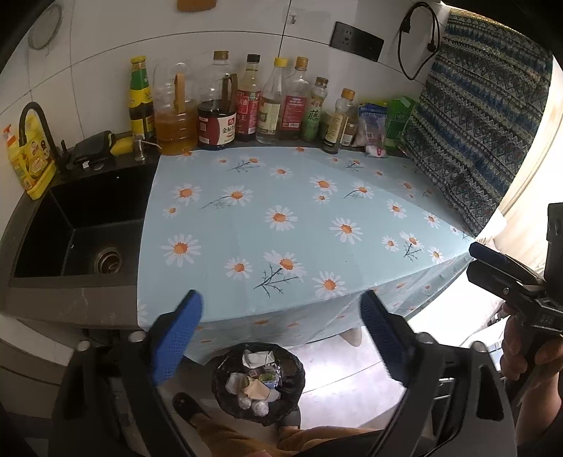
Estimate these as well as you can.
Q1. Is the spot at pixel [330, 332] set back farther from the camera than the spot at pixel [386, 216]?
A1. yes

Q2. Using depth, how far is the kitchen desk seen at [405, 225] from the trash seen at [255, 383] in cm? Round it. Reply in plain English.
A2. ~57cm

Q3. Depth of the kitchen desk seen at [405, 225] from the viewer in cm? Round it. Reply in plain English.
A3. Roughly 46cm.

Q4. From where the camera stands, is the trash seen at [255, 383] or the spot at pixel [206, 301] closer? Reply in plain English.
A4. The closer one is the spot at pixel [206, 301].

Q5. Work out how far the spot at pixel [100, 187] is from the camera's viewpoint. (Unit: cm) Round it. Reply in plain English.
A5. Approximately 43cm.

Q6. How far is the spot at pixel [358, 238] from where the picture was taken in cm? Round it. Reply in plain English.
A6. 40cm or so.

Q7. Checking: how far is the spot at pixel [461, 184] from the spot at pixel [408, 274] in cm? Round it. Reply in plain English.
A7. About 43cm apart.

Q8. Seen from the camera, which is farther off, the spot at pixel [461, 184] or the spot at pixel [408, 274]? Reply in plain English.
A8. Farther: the spot at pixel [461, 184]

